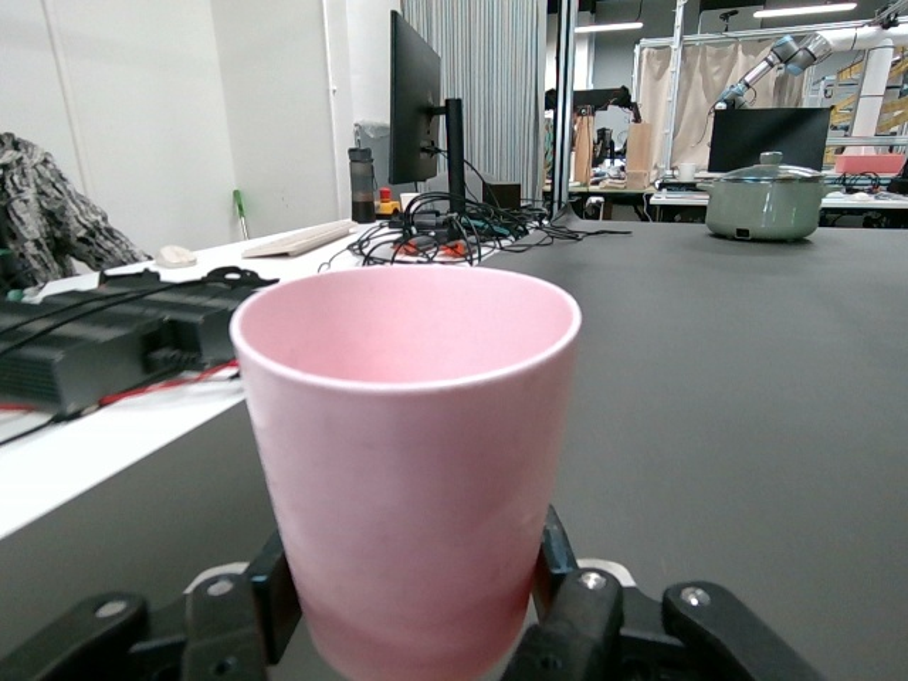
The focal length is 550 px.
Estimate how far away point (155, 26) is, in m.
2.281
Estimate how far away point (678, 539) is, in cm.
29.6
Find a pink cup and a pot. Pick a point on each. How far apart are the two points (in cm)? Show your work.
Pink cup: at (407, 389), depth ≈ 7.7 cm
Pot: at (768, 202), depth ≈ 121.7 cm
Gap in the image plane ≈ 77.0 cm
Depth gap = 121.7 − 7.7 = 114.0 cm
Total distance = √(gap in the image plane² + depth gap²) = √(77.0² + 114.0²) = 137.6 cm
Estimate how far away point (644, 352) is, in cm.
57.7
